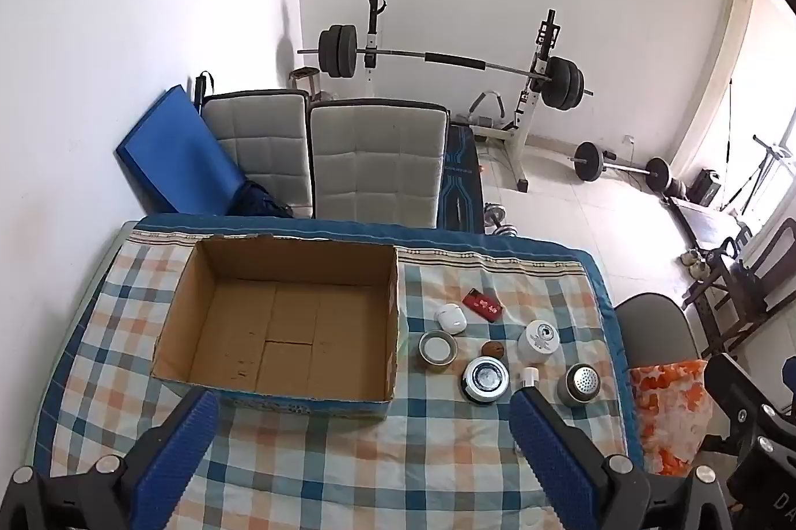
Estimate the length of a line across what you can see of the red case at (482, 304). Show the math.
Actual size: about 7.0 cm
Opposite edges: (466, 295), (500, 315)
Size in the image = sqrt((500 - 466)^2 + (315 - 295)^2) = 39 px
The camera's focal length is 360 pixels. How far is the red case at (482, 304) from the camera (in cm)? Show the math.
Distance = focal length * actual size / size in the image = 360 * 7.0 / 39 = 64.6 cm
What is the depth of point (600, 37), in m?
1.442
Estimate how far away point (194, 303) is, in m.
0.547
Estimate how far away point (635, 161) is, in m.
2.106
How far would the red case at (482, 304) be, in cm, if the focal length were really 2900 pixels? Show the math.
Distance = focal length * actual size / size in the image = 2900 * 7.0 / 39 = 520.5 cm
